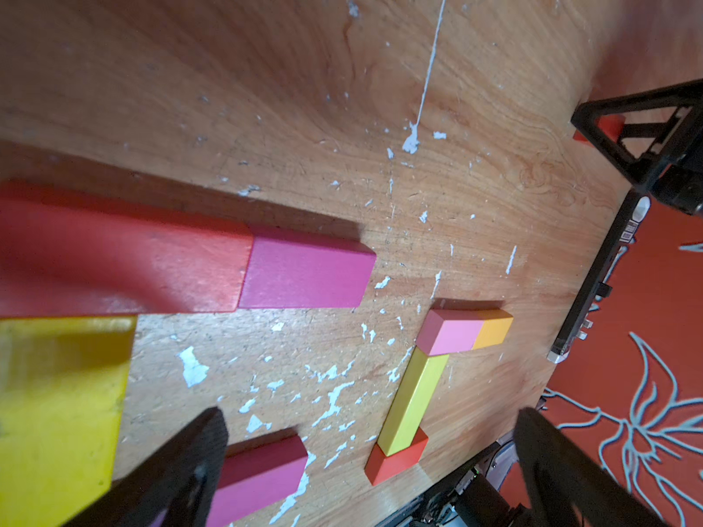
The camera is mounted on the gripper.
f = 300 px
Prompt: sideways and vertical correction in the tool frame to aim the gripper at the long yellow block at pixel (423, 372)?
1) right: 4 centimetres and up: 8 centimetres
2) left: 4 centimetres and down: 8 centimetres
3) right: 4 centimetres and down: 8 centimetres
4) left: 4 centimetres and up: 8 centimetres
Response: 3) right: 4 centimetres and down: 8 centimetres

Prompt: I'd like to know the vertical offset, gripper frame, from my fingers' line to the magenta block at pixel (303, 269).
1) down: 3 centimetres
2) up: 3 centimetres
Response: 2) up: 3 centimetres

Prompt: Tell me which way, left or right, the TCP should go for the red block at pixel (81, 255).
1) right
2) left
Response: 2) left

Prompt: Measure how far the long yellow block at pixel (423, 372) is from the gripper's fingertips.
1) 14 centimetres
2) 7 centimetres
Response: 1) 14 centimetres

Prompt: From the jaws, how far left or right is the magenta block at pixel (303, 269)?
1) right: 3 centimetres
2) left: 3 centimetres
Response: 2) left: 3 centimetres

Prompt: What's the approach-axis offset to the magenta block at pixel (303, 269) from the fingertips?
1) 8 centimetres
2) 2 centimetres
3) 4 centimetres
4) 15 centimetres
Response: 3) 4 centimetres

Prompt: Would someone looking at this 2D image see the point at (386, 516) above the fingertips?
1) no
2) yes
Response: 1) no

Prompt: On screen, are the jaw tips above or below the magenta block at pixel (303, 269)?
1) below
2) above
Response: 1) below

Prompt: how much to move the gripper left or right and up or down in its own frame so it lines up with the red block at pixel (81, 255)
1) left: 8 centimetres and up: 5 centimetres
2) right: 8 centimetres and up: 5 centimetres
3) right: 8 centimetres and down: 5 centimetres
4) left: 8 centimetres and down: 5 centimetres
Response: 1) left: 8 centimetres and up: 5 centimetres

